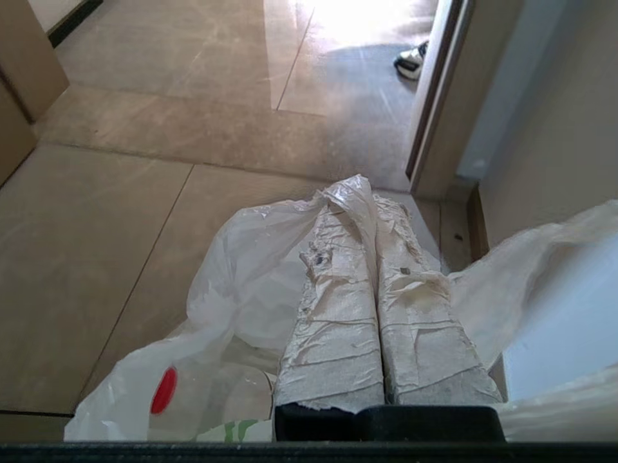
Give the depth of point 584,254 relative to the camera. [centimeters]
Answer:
50.6
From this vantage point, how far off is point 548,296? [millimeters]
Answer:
576
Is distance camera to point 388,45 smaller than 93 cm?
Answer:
No
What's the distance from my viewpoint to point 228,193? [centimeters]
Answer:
99.6
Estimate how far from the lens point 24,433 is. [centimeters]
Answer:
68.6
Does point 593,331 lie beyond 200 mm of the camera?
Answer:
Yes
